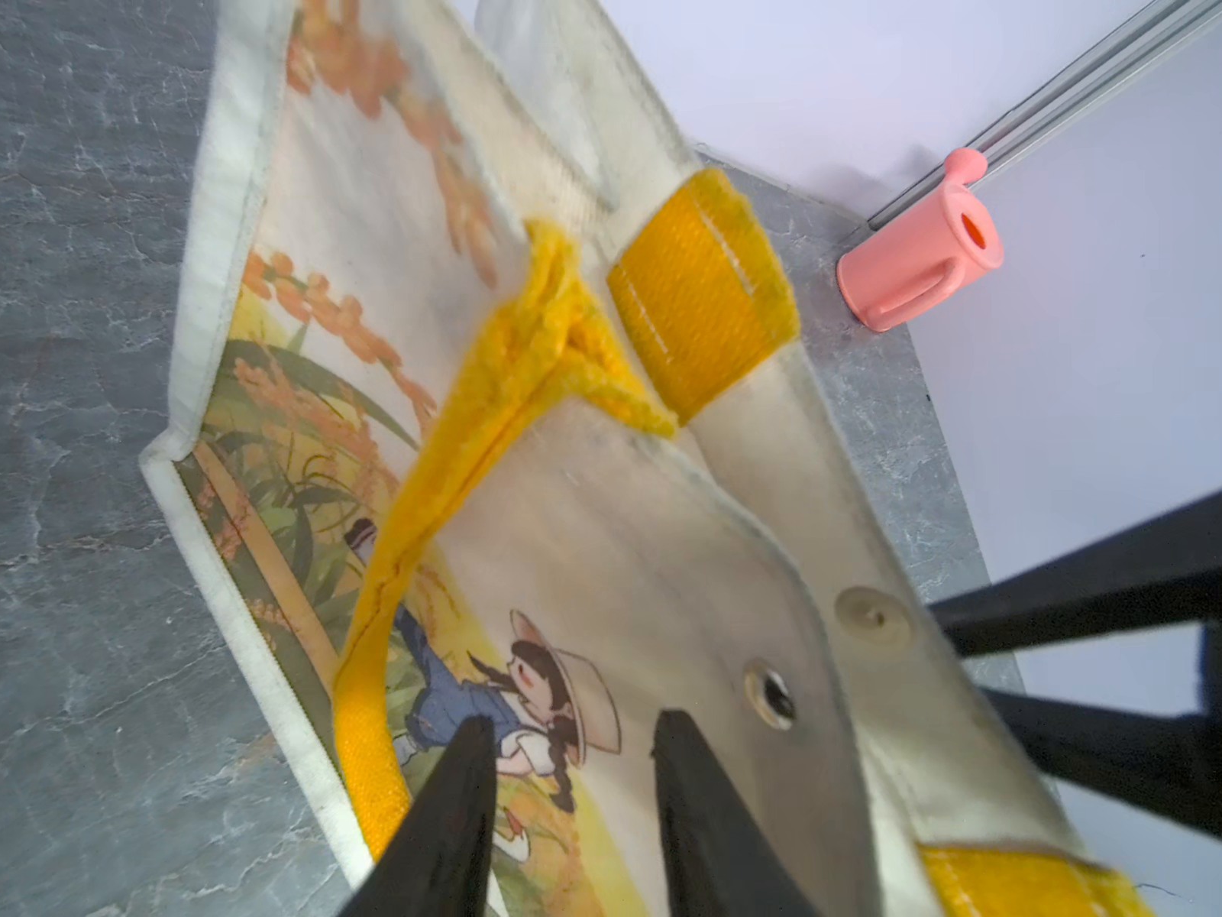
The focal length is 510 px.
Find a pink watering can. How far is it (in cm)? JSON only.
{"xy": [920, 254], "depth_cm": 52.6}
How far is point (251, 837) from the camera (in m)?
0.211
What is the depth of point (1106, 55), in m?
0.517
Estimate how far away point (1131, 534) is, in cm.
6.6
